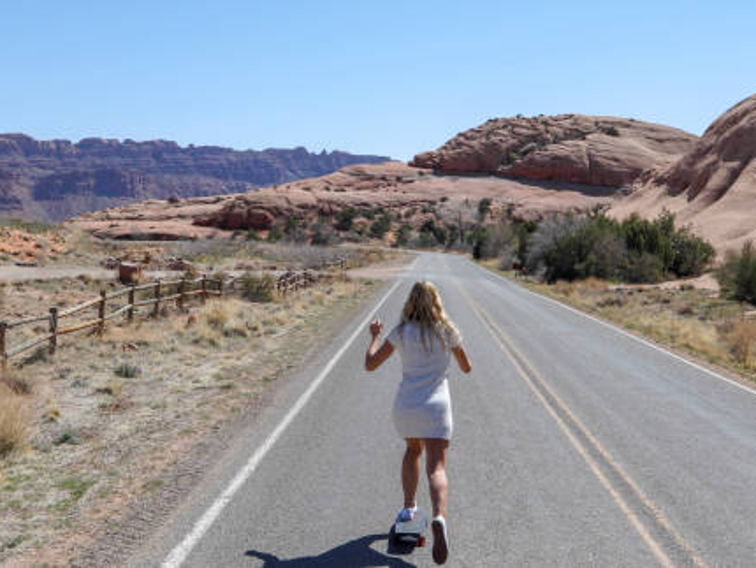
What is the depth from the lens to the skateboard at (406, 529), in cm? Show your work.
Edges: (389, 533), (426, 533)
Actual size across the line of sight ≈ 26.0 cm
Apparent size = 426 − 389 = 37 px
Focal length ≈ 670 px
Depth = focal length × actual size ÷ apparent size = 670 × 26.0 ÷ 37 = 470.8 cm
